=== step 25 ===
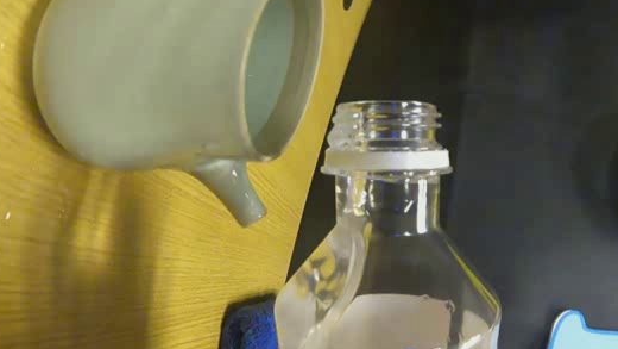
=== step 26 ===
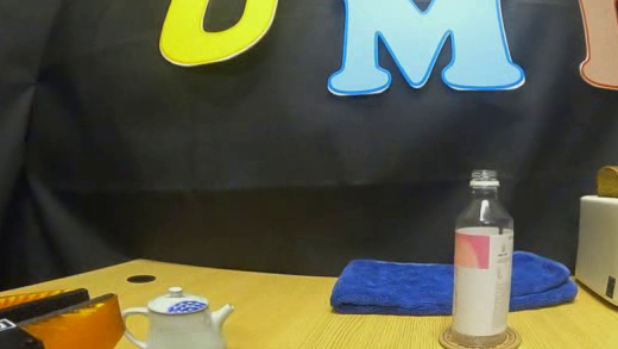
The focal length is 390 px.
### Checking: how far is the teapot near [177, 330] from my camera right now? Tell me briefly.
29.5 centimetres.

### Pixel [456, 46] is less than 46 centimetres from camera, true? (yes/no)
No.

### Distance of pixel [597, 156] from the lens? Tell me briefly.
It's roughly 54.7 centimetres from the lens.

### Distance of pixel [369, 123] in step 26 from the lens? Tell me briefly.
I'd estimate 65.2 centimetres.

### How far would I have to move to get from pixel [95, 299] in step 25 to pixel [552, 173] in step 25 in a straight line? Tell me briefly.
I'd say 50.5 centimetres.

